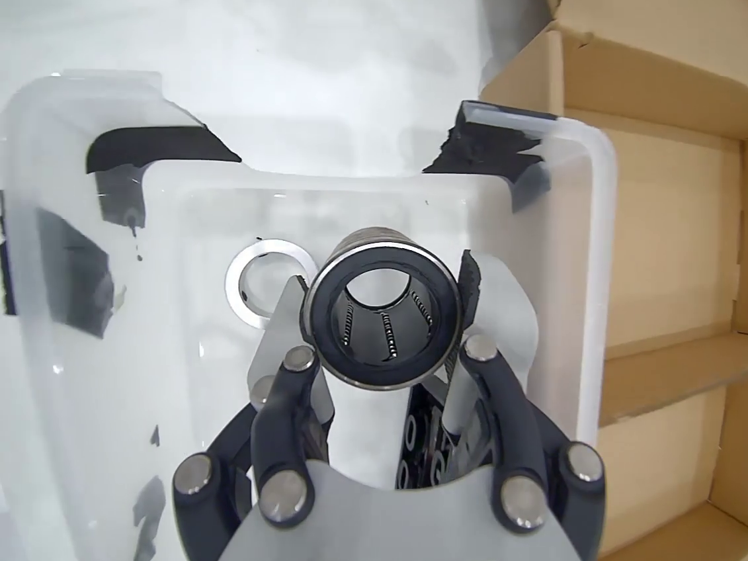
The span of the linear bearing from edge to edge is 5 centimetres.
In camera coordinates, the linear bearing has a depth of 11 centimetres.
